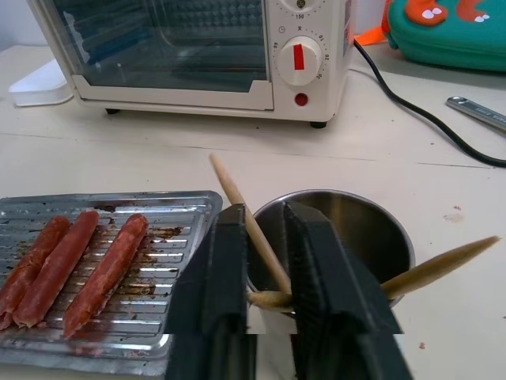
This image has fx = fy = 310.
Suppose the image were accidentally flipped left-to-right. On which side of centre would the sausage then be, left or right?
A) right B) left
Answer: A)
Seen through the front of a slide of this image, which side holds the sausage, left or right?
A) right B) left
Answer: B)
